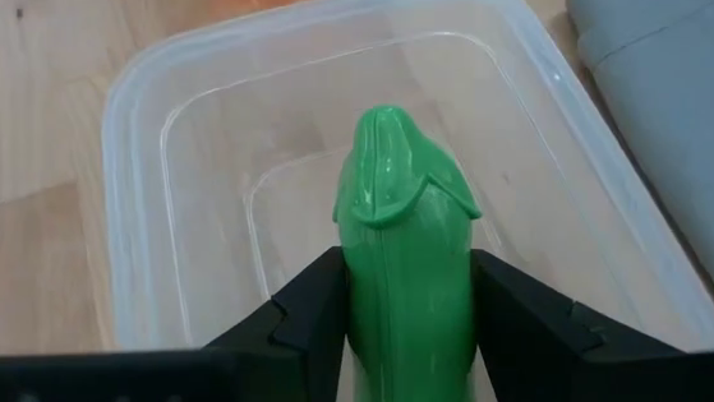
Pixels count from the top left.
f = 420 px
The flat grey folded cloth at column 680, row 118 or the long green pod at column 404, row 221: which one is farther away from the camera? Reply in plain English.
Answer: The flat grey folded cloth is further.
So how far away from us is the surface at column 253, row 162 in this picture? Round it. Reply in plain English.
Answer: Estimated at 15 centimetres.
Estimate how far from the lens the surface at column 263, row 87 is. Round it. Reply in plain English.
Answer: Around 15 centimetres.
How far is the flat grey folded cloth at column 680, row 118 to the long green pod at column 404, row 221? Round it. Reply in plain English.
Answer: Best guess: 12 centimetres.
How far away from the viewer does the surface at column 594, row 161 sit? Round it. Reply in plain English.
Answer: It's about 15 centimetres away.
